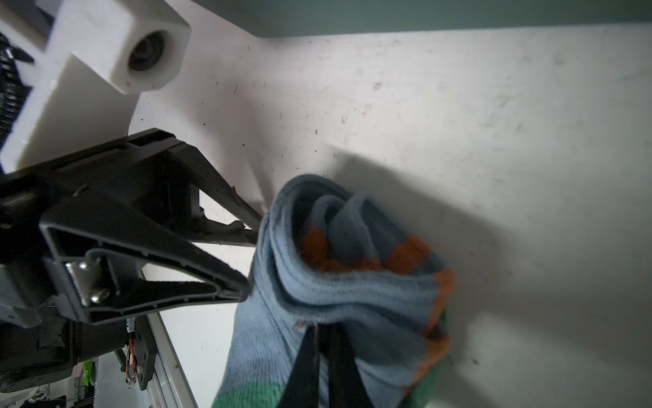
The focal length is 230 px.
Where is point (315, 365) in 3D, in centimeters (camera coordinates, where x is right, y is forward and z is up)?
(-0.3, 7.0, -4.7)

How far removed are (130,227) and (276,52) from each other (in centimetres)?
12.4

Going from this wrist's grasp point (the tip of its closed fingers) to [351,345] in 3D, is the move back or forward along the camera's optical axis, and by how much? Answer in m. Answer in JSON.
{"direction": "back", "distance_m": 0.018}

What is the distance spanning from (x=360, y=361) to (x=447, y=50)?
107 millimetres

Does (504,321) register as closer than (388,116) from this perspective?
Yes

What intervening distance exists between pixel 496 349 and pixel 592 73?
0.268 ft

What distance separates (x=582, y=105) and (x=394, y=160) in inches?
2.12

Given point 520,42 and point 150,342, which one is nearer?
point 520,42

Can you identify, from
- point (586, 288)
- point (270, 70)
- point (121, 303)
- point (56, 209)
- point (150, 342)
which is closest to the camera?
point (586, 288)

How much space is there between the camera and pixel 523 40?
0.069 m

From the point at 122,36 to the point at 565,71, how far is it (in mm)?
141

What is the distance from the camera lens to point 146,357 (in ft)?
1.023

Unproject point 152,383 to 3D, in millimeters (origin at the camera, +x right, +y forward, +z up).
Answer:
(-237, 315, -236)

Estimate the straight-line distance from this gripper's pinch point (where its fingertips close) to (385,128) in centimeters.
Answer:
8.4

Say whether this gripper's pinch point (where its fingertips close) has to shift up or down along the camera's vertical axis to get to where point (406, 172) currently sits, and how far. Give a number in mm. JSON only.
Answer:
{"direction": "up", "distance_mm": 61}

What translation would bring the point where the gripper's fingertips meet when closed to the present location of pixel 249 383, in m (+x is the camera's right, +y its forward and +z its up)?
(-0.032, 0.006, -0.025)

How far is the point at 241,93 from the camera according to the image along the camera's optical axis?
0.178 metres

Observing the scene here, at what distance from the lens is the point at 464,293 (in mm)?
82

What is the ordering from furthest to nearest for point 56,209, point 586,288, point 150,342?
1. point 150,342
2. point 56,209
3. point 586,288

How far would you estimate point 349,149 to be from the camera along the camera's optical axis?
4.34 inches

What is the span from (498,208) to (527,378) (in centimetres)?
5.1

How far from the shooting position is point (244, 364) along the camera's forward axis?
0.349 feet

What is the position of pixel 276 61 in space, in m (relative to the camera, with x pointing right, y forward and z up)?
(-0.031, 0.148, 0.085)

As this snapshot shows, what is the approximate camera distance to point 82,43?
0.078 metres

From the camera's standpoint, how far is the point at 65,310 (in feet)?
0.355

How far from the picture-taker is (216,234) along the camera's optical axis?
0.159 m

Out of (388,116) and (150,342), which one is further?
(150,342)
